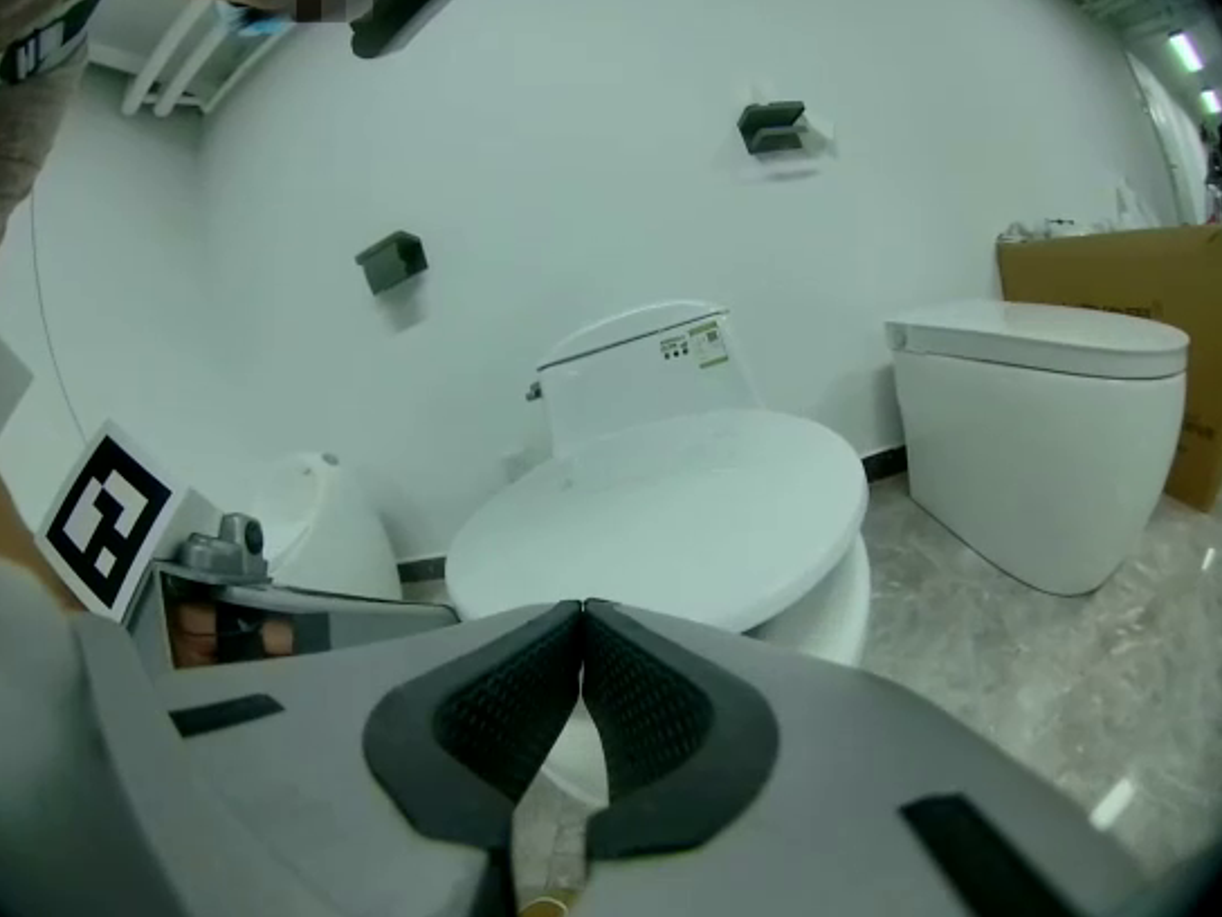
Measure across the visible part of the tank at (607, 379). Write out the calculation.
True span: about 34.9 cm
Edges: (540, 396), (730, 349)
Span in pixels = sqrt((730 - 540)^2 + (396 - 349)^2) = 196 px
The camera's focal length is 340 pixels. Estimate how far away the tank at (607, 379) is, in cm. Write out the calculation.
Distance = focal length * true span / span in pixels = 340 * 34.9 / 196 = 60.5 cm
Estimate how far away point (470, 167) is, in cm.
83.2
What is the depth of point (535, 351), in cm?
93.8
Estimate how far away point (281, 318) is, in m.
1.031
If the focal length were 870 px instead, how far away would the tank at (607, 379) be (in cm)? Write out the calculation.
Distance = focal length * true span / span in pixels = 870 * 34.9 / 196 = 154.9 cm
